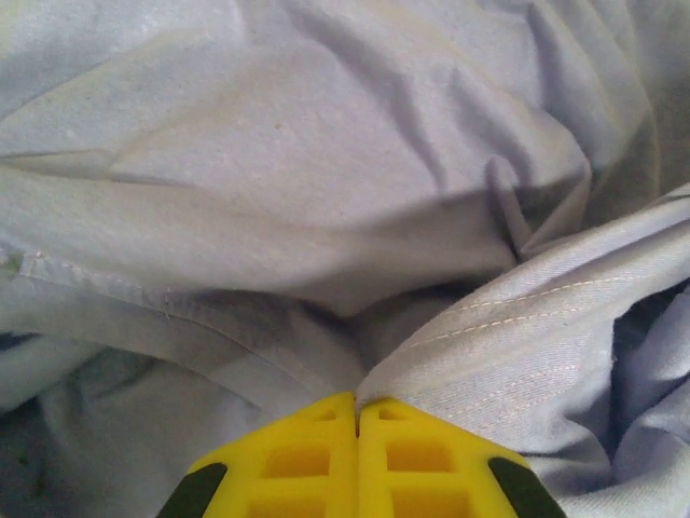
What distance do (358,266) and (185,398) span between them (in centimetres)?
7.8

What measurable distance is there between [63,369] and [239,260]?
7.0cm

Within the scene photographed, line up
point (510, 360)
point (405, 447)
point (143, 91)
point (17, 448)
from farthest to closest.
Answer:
point (143, 91), point (17, 448), point (510, 360), point (405, 447)

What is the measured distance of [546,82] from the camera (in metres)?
0.195

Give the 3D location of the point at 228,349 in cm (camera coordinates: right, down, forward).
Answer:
(-4.1, 3.0, 14.2)

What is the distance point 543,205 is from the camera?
191 millimetres

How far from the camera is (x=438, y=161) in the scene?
0.182 metres

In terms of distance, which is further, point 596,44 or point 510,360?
point 596,44

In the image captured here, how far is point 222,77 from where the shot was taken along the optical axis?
0.543 feet

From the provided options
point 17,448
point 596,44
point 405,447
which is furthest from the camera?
point 596,44

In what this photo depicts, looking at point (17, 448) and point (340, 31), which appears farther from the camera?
point (340, 31)

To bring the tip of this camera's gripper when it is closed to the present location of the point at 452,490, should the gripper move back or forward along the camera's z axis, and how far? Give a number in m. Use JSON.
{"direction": "back", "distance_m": 0.035}

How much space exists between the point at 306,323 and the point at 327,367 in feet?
0.059

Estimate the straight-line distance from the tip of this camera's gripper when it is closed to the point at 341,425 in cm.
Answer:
1.9

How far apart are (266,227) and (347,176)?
0.049m

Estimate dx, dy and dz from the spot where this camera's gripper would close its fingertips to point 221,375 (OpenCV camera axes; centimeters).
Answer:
(-4.5, 0.5, 4.8)

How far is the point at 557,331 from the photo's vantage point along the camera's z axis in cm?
9.7

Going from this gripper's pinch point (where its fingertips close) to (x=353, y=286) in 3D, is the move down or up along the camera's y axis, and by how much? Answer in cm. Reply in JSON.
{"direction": "up", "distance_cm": 2.5}

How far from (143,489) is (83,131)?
12.6 cm

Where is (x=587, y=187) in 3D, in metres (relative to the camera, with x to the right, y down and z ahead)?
(0.109, -0.033, 0.191)

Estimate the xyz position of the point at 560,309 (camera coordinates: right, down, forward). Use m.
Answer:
(0.048, 0.011, 0.094)

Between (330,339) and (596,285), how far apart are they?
92 millimetres

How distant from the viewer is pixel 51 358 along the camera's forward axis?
13.1 cm

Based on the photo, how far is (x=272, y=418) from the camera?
15.3cm

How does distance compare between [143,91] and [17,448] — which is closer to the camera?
[17,448]

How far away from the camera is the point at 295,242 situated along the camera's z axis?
0.452 feet

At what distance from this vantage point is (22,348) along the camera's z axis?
0.421 ft
